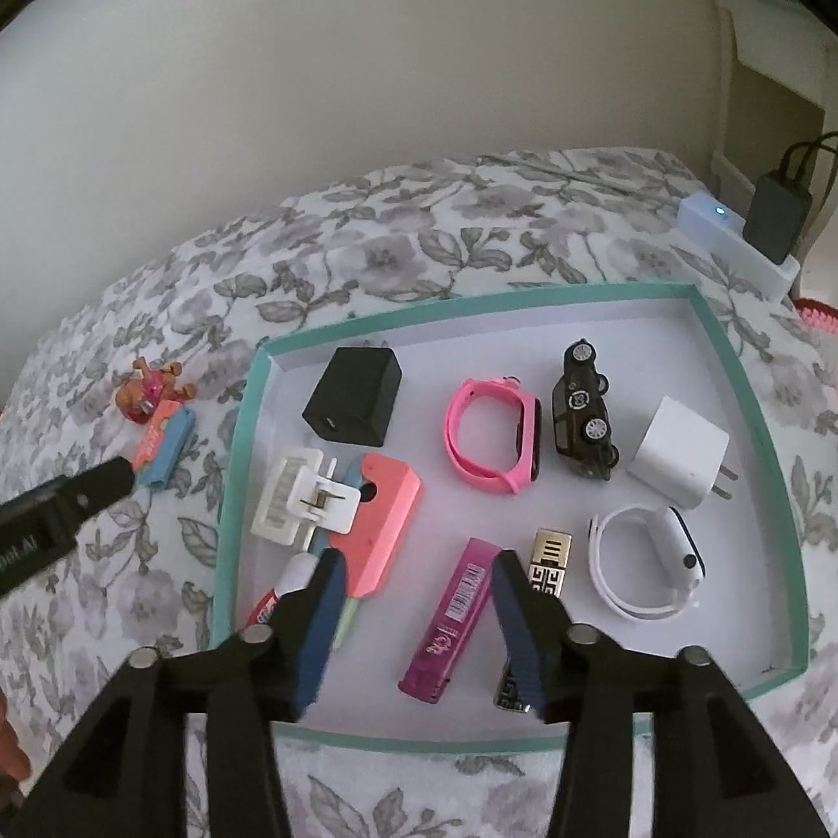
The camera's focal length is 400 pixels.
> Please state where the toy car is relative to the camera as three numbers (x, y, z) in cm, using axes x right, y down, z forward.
[7.6, -2.1, 17.1]
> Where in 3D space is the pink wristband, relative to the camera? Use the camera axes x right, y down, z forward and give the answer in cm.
[4.2, -1.0, 20.9]
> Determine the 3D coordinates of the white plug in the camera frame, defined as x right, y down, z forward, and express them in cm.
[12.4, -0.5, 15.5]
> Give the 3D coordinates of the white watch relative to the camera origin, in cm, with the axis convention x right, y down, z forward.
[11.0, 5.0, 16.2]
